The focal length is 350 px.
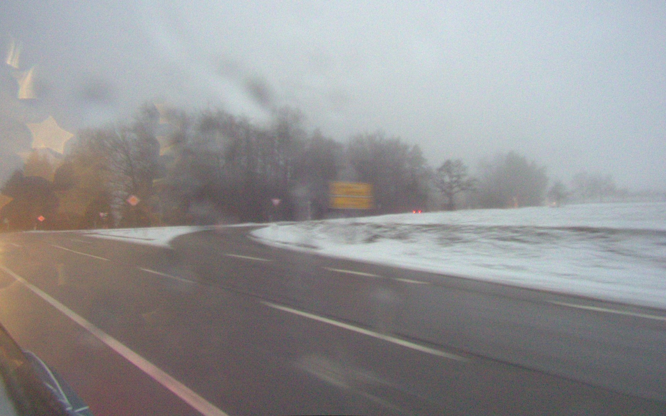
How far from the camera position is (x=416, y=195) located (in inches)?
2366

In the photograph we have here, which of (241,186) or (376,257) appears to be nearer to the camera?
(376,257)

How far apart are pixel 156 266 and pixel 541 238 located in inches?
532

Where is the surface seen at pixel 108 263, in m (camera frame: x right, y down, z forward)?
(-7.38, 1.86, 11.63)

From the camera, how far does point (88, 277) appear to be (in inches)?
349

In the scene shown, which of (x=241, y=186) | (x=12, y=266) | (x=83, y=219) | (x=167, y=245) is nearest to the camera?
(x=12, y=266)

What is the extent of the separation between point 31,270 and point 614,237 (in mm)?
17970

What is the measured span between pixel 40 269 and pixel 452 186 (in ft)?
206

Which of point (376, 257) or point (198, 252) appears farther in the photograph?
point (198, 252)

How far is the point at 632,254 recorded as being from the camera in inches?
412

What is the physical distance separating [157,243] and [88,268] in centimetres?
1046

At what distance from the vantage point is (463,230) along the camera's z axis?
51.3 ft

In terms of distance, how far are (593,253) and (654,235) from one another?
68.1 inches

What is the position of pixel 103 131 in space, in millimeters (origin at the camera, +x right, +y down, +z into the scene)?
(-41818, -13614, 64614)

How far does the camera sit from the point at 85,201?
59.5 metres

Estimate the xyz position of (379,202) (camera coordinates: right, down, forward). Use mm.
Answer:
(2722, -213, 18181)

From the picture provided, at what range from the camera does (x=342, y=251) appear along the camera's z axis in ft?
50.7

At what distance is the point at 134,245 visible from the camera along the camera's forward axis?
1989 cm

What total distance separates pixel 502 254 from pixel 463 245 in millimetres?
1922

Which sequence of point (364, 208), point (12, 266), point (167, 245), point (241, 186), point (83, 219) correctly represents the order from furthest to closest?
1. point (83, 219)
2. point (241, 186)
3. point (167, 245)
4. point (364, 208)
5. point (12, 266)

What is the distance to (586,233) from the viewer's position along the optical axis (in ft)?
39.7

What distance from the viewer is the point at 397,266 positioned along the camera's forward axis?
425 inches
